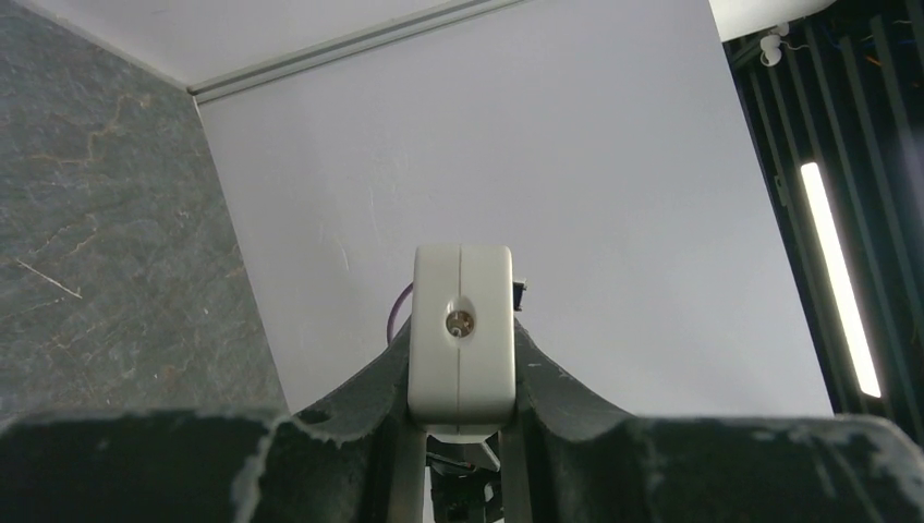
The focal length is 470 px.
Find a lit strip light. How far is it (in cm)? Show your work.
Location: (837, 278)
Edge pixels: (806, 163), (871, 395)
Apparent size = √((871 - 806)² + (395 - 163)²) = 241 px
Physical size ≈ 114.8 cm
Depth = focal length · physical size / apparent size = 470 · 114.8 / 241 = 223.9 cm
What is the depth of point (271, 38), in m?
0.77
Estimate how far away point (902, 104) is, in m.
1.70
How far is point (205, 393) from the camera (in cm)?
62.6
